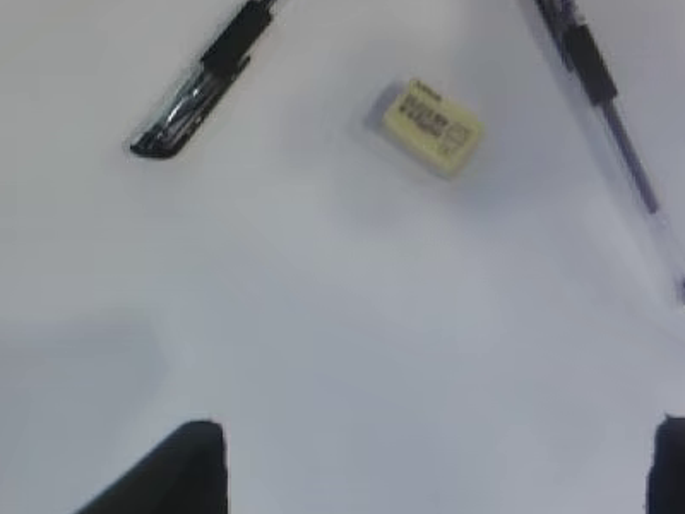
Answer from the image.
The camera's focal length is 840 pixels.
[request] Width of the eraser @ column 428, row 127 please. Use meters. Number only.
[reply] 0.023
[request] What is the real-world size of the eraser @ column 428, row 127 at its longest (meters)? Number only.
[reply] 0.034
